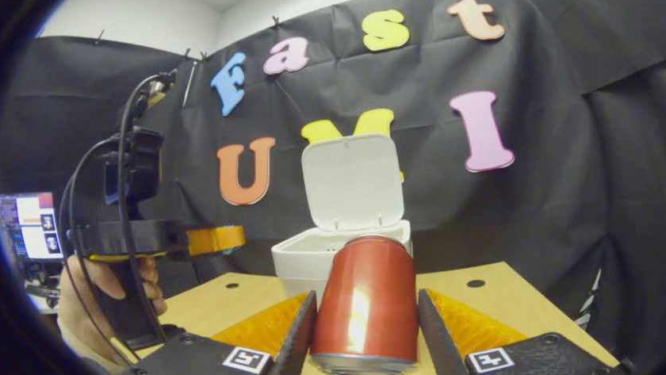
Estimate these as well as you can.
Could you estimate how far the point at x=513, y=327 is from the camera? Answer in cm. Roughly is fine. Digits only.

34

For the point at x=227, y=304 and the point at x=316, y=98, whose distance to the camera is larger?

point at x=316, y=98

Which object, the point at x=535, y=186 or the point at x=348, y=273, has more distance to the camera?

point at x=535, y=186

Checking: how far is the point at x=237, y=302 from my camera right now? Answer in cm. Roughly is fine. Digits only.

70

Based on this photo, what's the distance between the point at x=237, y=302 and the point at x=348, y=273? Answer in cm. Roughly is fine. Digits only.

75

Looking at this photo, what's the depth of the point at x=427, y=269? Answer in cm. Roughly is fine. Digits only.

78

